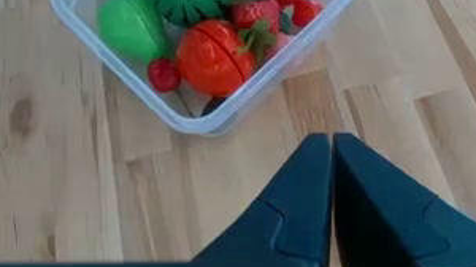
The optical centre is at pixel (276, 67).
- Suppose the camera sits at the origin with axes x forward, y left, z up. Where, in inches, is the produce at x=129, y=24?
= (14.8, 4.4, 1.2)
